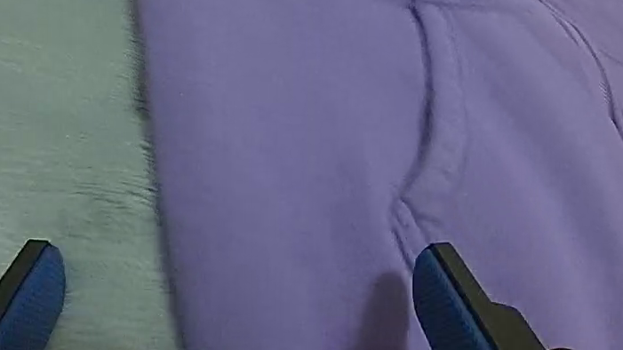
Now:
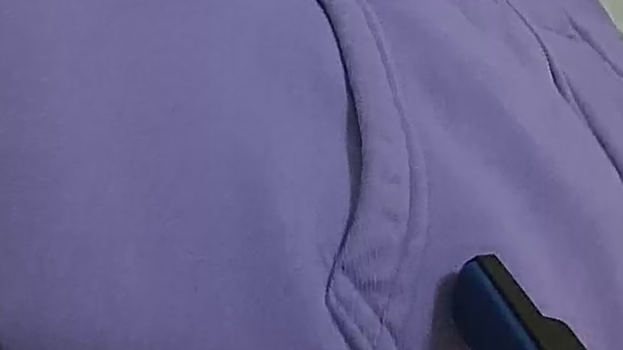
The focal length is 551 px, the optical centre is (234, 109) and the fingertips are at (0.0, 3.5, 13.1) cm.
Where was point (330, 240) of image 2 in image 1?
[388, 220]
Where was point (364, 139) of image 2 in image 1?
[430, 140]
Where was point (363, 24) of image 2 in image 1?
[446, 39]
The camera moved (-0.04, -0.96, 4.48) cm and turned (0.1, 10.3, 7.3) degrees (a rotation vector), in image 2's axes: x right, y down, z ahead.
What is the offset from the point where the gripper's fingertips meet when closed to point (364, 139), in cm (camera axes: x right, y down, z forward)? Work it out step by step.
Match in image 1: (430, 140)
Lens distortion: too large to triangulate
Estimated depth: about 14.7 cm
Right of the camera = (x - centre x) * depth / focal length = (364 - 234) * 14.7 / 551 = 3.5 cm
Down from the camera = (y - centre y) * depth / focal length = (139 - 109) * 14.7 / 551 = 0.8 cm
From the fingertips = (right, down, depth) - fingertips = (3.5, 0.8, 14.7) - (0.0, 3.5, 13.1) = (3.5, -2.7, 1.6) cm
Between the fingers? no
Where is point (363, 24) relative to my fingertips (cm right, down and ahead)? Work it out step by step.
Match in image 1: (446, 39)
Lens distortion: too large to triangulate
Estimated depth: about 18.3 cm
Right of the camera = (x - centre x) * depth / focal length = (363 - 234) * 18.3 / 551 = 4.3 cm
Down from the camera = (y - centre y) * depth / focal length = (24 - 109) * 18.3 / 551 = -2.8 cm
From the fingertips = (right, down, depth) - fingertips = (4.3, -2.8, 18.3) - (0.0, 3.5, 13.1) = (4.3, -6.3, 5.2) cm
Between the fingers? no
